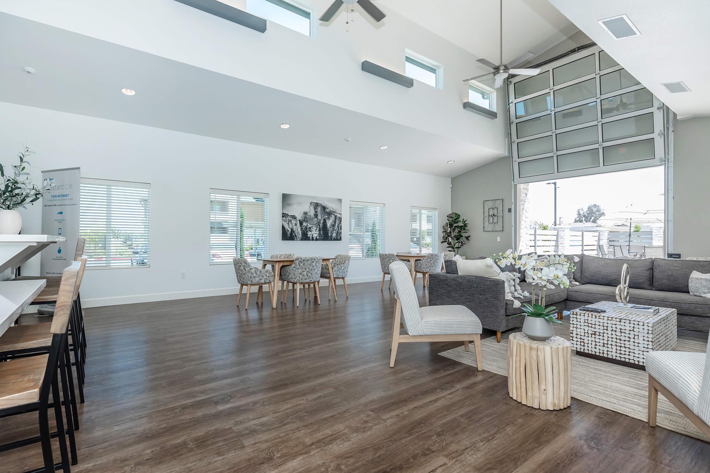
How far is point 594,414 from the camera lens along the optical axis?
2240mm

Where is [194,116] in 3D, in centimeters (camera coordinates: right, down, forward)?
(-256, -192, 597)

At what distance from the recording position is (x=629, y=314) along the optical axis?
3284 millimetres

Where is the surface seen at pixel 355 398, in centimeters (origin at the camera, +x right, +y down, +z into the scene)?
(1, 111, 251)

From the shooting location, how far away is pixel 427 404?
2.40 meters

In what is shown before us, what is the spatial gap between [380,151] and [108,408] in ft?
22.9

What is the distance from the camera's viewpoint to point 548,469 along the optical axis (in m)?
1.72

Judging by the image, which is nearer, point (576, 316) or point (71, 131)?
point (576, 316)

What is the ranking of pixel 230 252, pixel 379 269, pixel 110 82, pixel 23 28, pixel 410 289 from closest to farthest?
pixel 410 289 < pixel 23 28 < pixel 110 82 < pixel 230 252 < pixel 379 269

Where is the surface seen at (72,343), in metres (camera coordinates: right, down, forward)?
(-2.13, 0.81, 2.83)

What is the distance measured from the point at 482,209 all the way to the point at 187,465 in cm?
967

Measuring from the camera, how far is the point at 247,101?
565cm

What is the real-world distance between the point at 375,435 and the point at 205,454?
89 cm

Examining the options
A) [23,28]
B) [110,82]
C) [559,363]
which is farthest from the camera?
[110,82]

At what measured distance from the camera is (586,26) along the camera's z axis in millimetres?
3658

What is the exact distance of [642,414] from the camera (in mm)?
2223

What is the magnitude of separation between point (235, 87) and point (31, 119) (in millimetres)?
2930

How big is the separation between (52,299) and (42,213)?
392 centimetres

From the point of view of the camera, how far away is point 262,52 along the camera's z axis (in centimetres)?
524

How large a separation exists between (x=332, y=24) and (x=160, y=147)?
352 cm

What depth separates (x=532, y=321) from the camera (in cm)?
246
